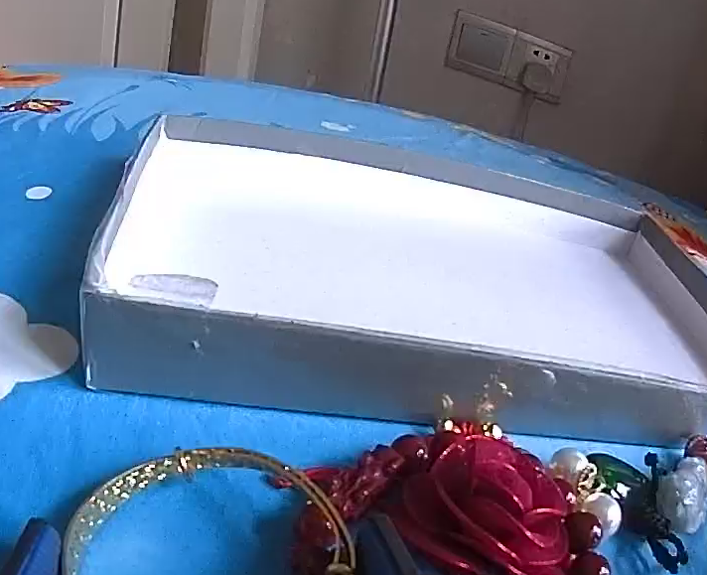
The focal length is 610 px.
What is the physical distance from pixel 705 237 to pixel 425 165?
36.3cm

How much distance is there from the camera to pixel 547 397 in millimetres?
182

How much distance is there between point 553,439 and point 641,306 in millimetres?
147

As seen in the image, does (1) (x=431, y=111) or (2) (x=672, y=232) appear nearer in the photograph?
(2) (x=672, y=232)

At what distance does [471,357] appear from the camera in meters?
0.168

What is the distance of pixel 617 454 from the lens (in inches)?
7.80

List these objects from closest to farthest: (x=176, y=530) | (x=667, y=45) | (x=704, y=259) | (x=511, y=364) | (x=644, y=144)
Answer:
(x=176, y=530) → (x=511, y=364) → (x=704, y=259) → (x=667, y=45) → (x=644, y=144)

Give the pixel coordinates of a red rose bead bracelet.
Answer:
(484, 511)

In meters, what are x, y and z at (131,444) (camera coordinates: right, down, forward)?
(-0.057, 0.040, 0.147)

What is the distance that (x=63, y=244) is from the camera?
223 millimetres

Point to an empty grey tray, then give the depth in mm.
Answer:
(310, 343), 158 mm

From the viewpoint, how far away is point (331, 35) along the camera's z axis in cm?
82.6

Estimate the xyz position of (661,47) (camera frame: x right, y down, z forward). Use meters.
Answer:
(0.474, -0.364, 0.783)

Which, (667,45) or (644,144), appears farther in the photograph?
(644,144)

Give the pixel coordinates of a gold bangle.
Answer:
(113,531)

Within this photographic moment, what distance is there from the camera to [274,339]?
0.513 feet

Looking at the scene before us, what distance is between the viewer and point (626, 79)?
0.815 meters

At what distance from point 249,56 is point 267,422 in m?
0.734

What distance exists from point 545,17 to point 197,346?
0.819m

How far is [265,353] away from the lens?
15.9 cm
